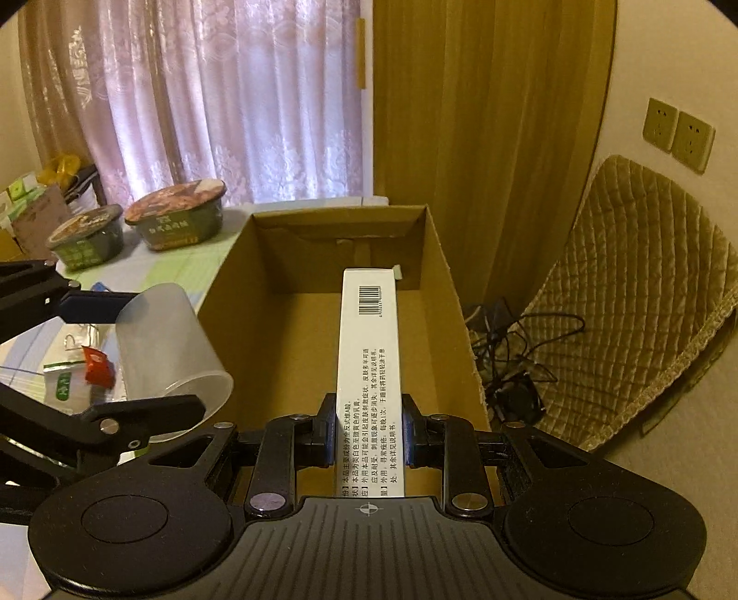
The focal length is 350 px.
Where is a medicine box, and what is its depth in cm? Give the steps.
Pixel: (369, 369)
Endpoints: (336, 383), (401, 383)
Span in pixels = 401 - 336 = 65 px
Real span ≈ 2.5 cm
Distance from the camera = focal length × real span / span in pixels = 350 × 2.5 / 65 = 13.5 cm
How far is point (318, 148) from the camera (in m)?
1.378
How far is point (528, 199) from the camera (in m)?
0.692
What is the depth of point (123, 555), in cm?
3.3
